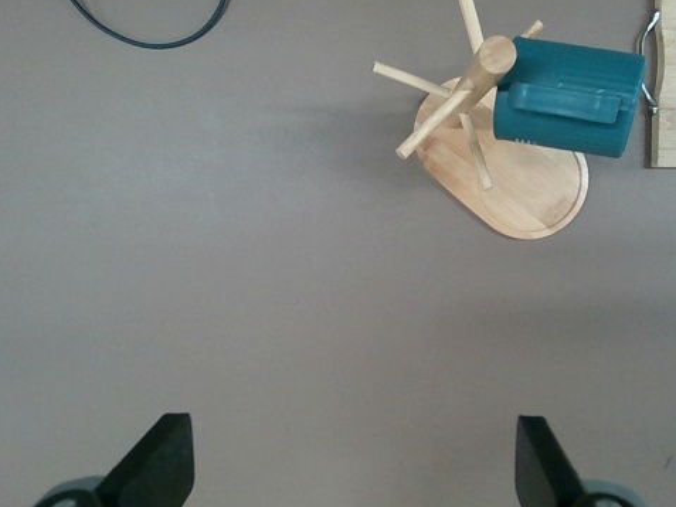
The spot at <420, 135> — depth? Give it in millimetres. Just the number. 449
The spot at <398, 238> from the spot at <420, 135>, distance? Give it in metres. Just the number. 0.212
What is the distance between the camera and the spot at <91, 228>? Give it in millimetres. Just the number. 678
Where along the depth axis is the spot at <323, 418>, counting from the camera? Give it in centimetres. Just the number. 67.4
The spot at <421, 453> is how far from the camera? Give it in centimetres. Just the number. 66.7
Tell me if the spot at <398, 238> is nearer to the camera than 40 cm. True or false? False
